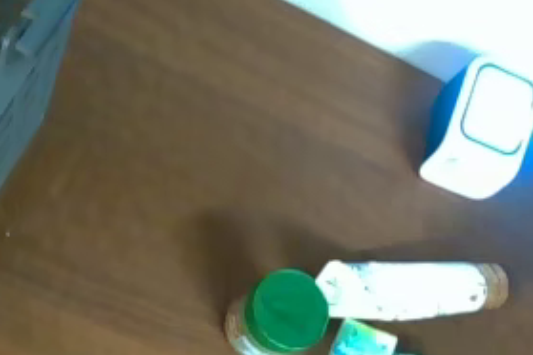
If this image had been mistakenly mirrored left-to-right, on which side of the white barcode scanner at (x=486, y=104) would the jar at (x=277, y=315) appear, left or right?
right
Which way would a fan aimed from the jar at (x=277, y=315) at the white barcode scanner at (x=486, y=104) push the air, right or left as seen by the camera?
right
